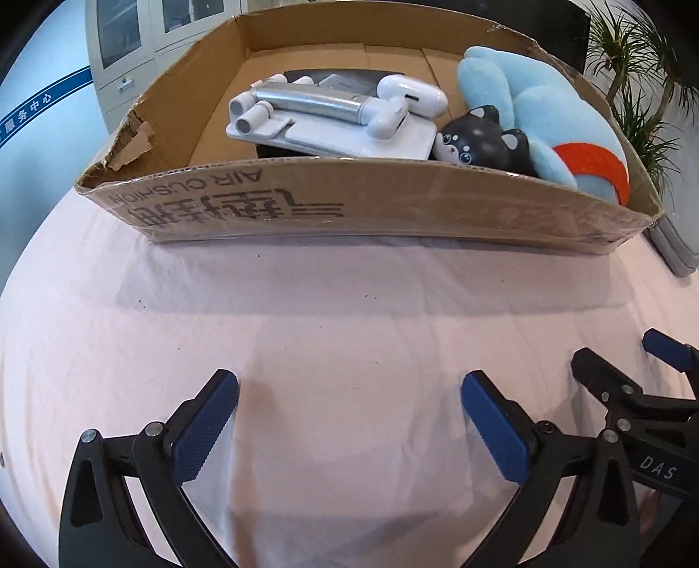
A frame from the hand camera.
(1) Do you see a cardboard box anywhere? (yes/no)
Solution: yes
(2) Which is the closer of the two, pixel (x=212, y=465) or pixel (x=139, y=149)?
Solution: pixel (x=212, y=465)
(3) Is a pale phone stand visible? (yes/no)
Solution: yes
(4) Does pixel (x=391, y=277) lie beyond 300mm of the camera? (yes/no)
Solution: no
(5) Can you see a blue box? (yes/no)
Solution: no
